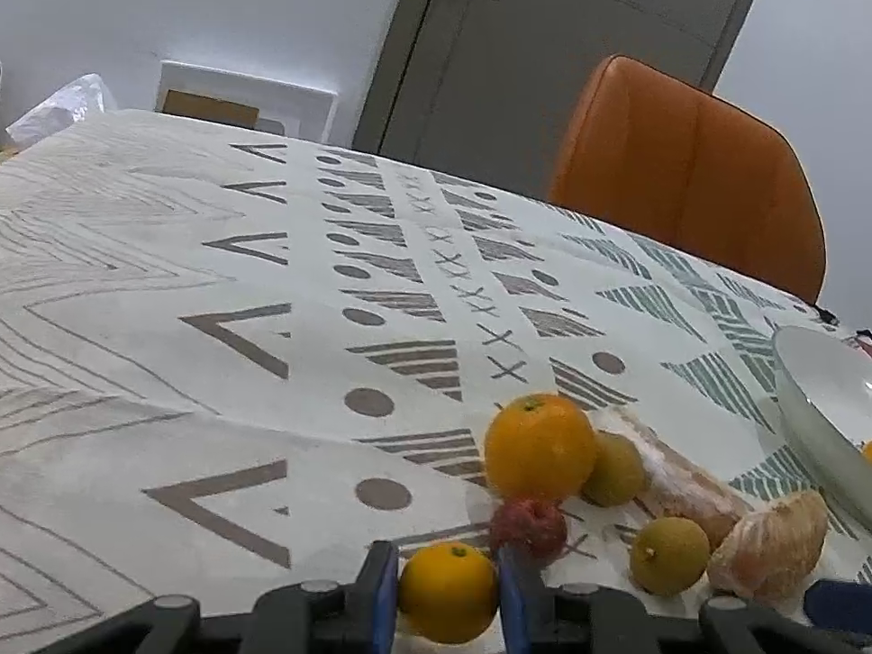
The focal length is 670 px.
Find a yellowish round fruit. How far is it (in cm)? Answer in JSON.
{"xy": [447, 584], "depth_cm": 13.1}
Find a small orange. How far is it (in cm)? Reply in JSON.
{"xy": [541, 449], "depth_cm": 21.6}
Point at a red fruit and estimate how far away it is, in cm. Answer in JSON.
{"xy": [531, 522], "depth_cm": 19.6}
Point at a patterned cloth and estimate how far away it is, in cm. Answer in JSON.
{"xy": [177, 356], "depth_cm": 22.5}
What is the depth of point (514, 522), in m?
0.197
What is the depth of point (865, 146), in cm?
111.5
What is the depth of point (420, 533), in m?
0.203
